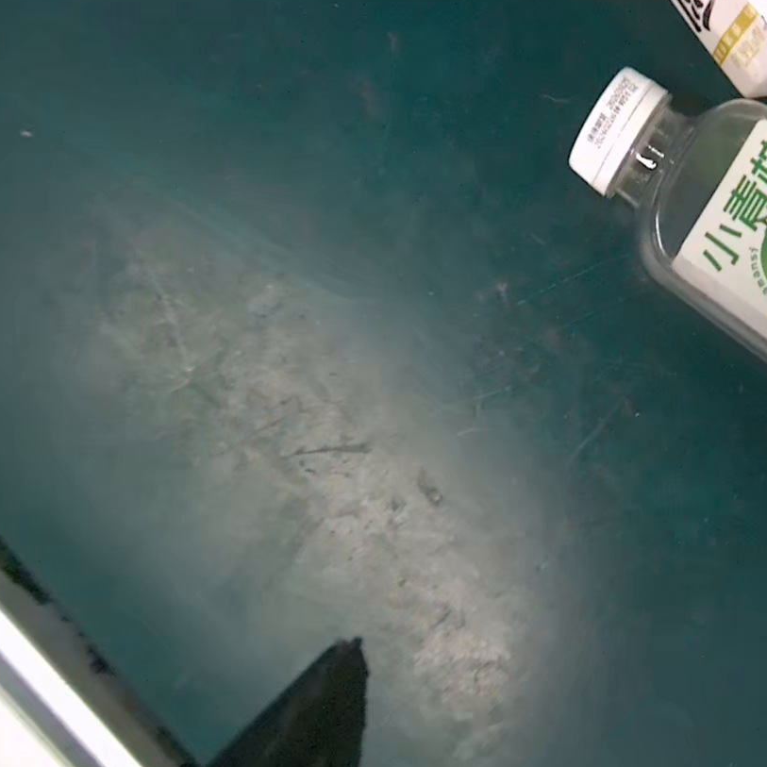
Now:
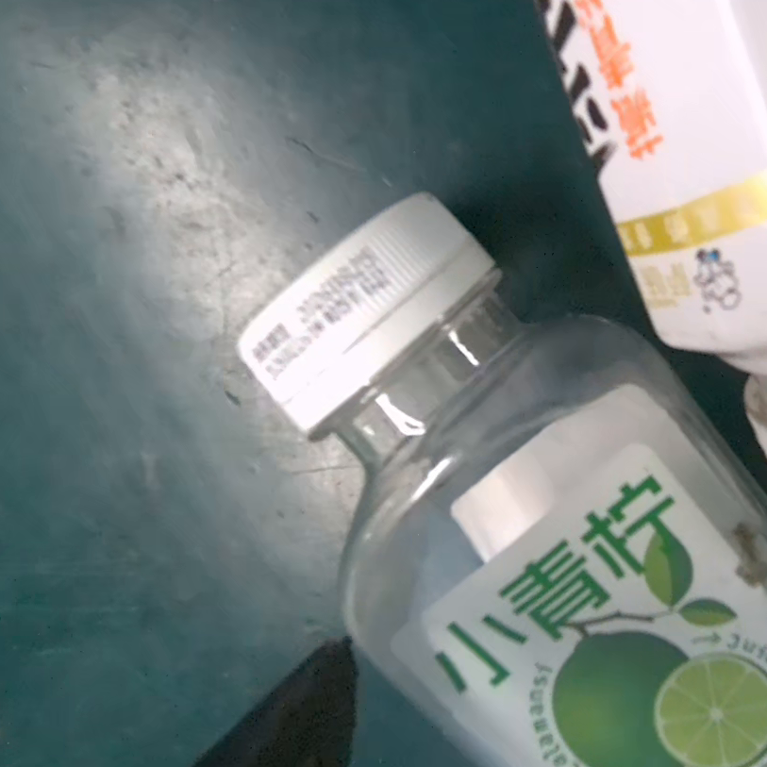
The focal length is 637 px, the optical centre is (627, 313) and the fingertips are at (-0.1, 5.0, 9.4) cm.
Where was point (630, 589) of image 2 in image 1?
out of view
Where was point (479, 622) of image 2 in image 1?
[718, 229]
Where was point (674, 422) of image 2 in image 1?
out of view
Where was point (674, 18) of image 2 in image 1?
out of view
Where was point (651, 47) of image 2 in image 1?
out of view
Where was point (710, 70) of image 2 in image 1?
out of view
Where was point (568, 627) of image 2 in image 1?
[758, 222]
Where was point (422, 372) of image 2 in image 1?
[654, 137]
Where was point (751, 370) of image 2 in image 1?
out of view
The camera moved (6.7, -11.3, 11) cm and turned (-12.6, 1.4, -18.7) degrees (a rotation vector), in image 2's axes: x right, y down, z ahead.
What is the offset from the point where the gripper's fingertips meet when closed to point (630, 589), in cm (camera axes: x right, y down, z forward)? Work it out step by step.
Match in image 1: out of view, so can't triangulate
Estimated depth ≈ 10.8 cm
Right of the camera ≈ 0.0 cm
Down from the camera ≈ 4.4 cm
From the fingertips = (right, down, depth) - fingertips = (0.0, 4.4, 10.8) - (-0.1, 5.0, 9.4) = (0.1, -0.6, 1.4) cm
Would closing now pinch that exact spot? no
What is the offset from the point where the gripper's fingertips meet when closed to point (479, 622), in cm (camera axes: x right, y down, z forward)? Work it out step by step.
Match in image 1: (718, 229)
Lens distortion: small
Without the rotation = (718, 229) rotated by (12.6, -1.4, 18.7) degrees = (753, 117)
Shift in y = 117 - 622 = -505 px
Pixels from centre = 117 - 313 = -196 px
Depth = (focal length * move down - pixels from centre * move ahead) / shift = (637 * (-11.3) - (-196) * 11) / (-505) = (-7198.1 - (-2156)) / (-505) = -5042.1 / (-505) = 10.0 cm
Right of the camera ≈ -2.3 cm
Down from the camera ≈ 4.6 cm
From the fingertips = (right, down, depth) - fingertips = (-2.3, 4.6, 10.0) - (-0.1, 5.0, 9.4) = (-2.2, -0.4, 0.6) cm
Would closing now pinch that exact spot? maybe
